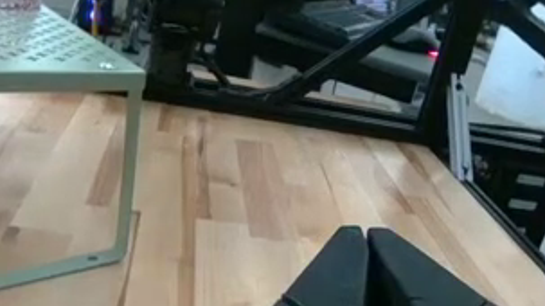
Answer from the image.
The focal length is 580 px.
(1) Measured from the camera, is the spot at column 441, row 292 farther than the spot at column 544, row 173? Return a boolean.
Solution: False
(2) Measured from the camera, is the spot at column 137, row 78 farther than the spot at column 335, row 267? Return a boolean.
Solution: True
(3) What depth does the camera see the spot at column 369, row 251 at, in inches? A rough figure will do. Digits only.
Solution: 4
(4) What's the camera's distance to the spot at column 419, row 297, in inches? A rough figure will do. Digits only.
Solution: 3
